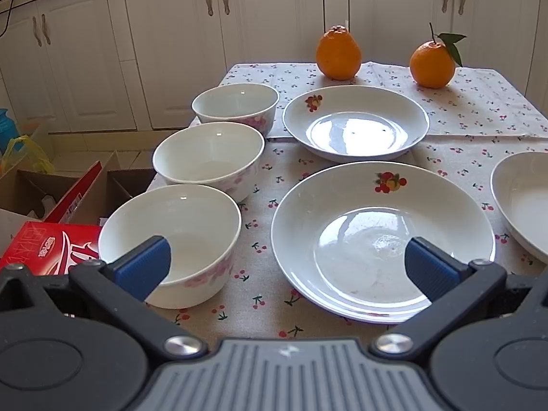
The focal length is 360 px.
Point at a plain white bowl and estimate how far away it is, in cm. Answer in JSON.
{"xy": [248, 101], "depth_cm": 47.8}
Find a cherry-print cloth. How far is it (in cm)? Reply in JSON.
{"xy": [481, 120], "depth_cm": 48.3}
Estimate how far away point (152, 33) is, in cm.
126.0
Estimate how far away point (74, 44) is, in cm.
128.9
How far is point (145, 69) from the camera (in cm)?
134.5
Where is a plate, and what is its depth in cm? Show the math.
Location: (342, 123)
Edges: (284, 123), (428, 123)
Size in the image = 428 - 284 = 144 px
Real size ≈ 17.8 cm
Depth = focal length × real size / size in the image = 360 × 17.8 / 144 = 44.5 cm
